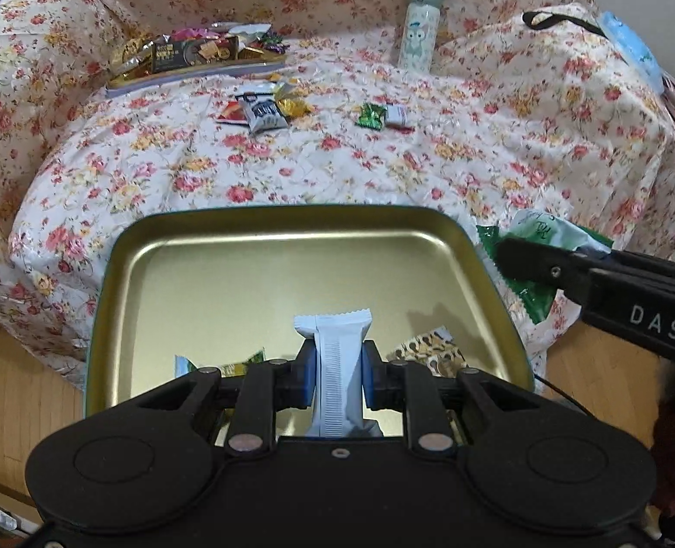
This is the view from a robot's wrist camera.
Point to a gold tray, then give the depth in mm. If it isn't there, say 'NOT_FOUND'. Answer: column 270, row 267, 265 millimeters
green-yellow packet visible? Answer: Yes
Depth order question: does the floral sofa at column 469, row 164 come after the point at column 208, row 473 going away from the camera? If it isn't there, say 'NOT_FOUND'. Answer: Yes
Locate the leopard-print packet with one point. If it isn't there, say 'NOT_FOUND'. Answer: column 430, row 346
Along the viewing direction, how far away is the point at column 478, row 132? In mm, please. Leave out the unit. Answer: 416
